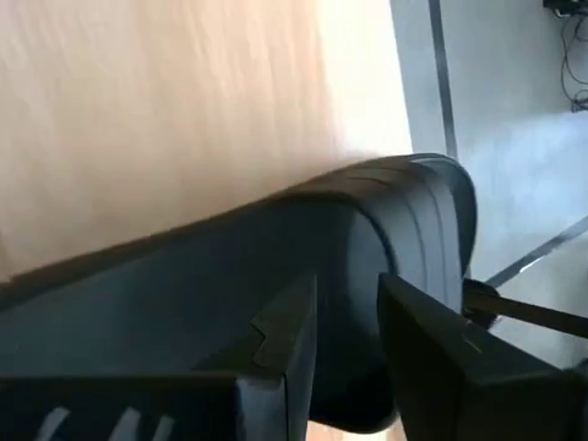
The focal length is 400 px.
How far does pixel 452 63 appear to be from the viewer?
1.75 m

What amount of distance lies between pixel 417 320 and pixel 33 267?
16.1cm

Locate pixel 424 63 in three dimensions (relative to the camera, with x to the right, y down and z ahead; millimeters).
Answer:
(555, -669, 1652)

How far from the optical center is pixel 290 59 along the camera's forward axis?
217 mm

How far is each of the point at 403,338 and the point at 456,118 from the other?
193.5 centimetres

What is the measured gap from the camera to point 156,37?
0.19m

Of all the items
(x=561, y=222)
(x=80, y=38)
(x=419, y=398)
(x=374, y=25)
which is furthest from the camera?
(x=561, y=222)

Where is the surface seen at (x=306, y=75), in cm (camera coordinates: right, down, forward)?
(0.7, -8.1, 22.2)

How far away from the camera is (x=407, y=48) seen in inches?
62.40

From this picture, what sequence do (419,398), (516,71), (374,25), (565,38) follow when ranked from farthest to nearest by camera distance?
(565,38) → (516,71) → (374,25) → (419,398)

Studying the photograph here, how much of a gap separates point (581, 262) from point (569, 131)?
3.305 feet

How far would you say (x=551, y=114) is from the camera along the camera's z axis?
2307mm

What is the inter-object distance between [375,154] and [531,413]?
21.8 centimetres

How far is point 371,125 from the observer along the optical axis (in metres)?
0.24

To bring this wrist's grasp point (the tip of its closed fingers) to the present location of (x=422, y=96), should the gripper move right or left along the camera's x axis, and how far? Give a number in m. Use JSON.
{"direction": "right", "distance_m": 0.530}

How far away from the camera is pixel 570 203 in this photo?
257.9 cm

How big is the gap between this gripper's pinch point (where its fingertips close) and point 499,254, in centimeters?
232.9

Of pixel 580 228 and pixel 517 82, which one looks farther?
pixel 580 228

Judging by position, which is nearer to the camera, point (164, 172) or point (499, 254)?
point (164, 172)

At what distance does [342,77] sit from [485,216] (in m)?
2.04

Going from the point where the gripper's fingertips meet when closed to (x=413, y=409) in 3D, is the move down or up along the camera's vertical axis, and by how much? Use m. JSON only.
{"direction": "down", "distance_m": 0.019}

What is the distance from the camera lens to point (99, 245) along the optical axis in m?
0.18

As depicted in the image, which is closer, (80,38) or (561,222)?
(80,38)

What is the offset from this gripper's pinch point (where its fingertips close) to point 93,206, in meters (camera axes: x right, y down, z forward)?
(-0.105, -0.025, 0.070)

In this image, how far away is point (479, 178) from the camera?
195.9 centimetres

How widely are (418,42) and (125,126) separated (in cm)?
170.3

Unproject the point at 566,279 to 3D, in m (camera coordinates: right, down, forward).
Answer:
(1.921, 0.419, 2.670)
